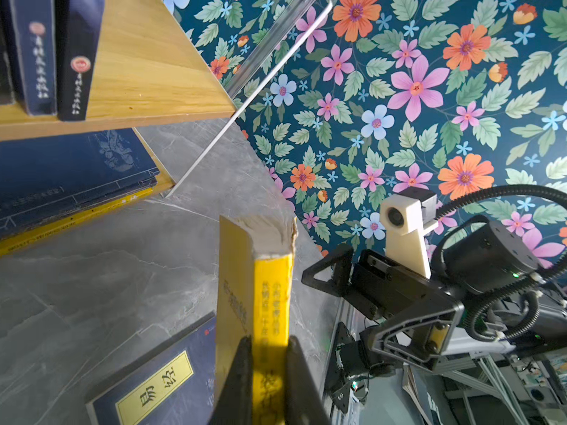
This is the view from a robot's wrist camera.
Operator: Tell me the distance from the viewpoint to pixel [108, 213]. Use metres. Tell me briefly.
Robot: Approximately 0.329 m.
Operator: Say how far pixel [548, 234] is from pixel [110, 97]. Use metres. Tell me briefly.
Robot: I get 0.930 m.
Operator: distance camera pixel [84, 265]
Use metres. Tell me briefly.
Robot: It's roughly 0.278 m from the lens.
Operator: Work out whether pixel [460, 294] or pixel [110, 97] is the more distant one. Tell me briefly.
Robot: It's pixel [460, 294].
Operator: What's the depth of pixel [402, 49] in this frame (metres)? Tell me briefly.
Robot: It's about 0.634 m away.
